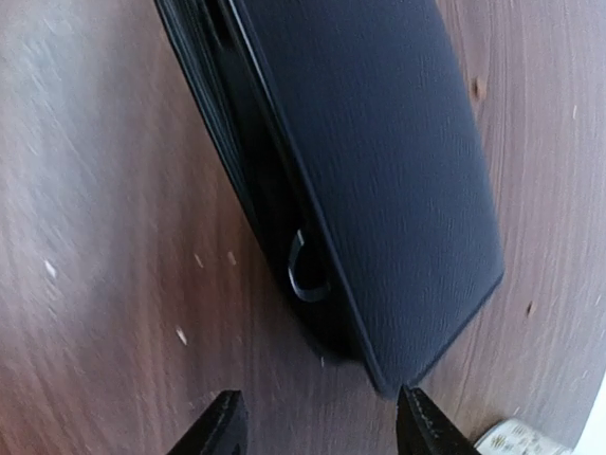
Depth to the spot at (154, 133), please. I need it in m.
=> I'd say 0.113 m.
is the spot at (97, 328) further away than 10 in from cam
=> no
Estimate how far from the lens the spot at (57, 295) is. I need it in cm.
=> Depth: 10.6 cm.
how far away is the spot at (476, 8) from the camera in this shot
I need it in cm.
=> It's roughly 16.5 cm from the lens.
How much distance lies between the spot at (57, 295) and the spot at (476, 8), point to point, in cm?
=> Somewhere around 25.0 cm.
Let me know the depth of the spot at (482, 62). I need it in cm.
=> Somewhere near 17.2 cm.
